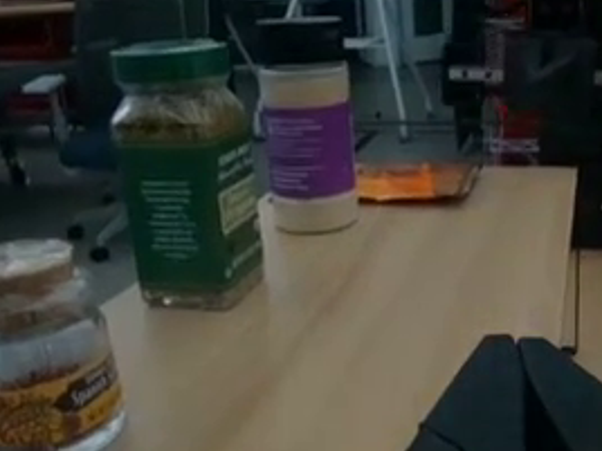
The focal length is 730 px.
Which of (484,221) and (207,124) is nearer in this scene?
(207,124)

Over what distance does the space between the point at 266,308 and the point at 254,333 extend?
0.023m

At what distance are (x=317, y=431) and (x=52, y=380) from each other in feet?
0.276

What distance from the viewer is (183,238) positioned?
331mm

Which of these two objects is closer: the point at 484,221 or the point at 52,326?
the point at 52,326

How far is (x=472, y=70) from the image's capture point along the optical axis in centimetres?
61.0

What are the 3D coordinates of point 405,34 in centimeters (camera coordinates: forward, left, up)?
(468.1, -67.8, 122.7)

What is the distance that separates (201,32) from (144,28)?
0.290 metres

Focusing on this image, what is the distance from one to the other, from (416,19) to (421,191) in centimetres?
442.6

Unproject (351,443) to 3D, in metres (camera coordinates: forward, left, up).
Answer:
(0.244, -0.017, -0.073)

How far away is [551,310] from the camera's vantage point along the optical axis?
0.985 ft

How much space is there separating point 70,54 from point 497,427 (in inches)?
161.27

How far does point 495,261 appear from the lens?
361 millimetres

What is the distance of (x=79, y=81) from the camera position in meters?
3.495

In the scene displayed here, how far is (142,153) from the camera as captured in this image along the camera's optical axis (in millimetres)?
319

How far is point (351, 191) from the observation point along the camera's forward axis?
1.414ft

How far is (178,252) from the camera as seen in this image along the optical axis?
335 millimetres

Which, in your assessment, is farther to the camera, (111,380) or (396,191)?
(396,191)

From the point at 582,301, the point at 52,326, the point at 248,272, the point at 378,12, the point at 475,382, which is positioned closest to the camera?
the point at 475,382

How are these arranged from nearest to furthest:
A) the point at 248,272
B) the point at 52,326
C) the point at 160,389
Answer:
1. the point at 52,326
2. the point at 160,389
3. the point at 248,272

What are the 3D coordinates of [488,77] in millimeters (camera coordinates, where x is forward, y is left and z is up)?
(594, -156, 124)

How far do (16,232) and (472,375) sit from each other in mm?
3696

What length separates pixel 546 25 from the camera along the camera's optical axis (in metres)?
0.583
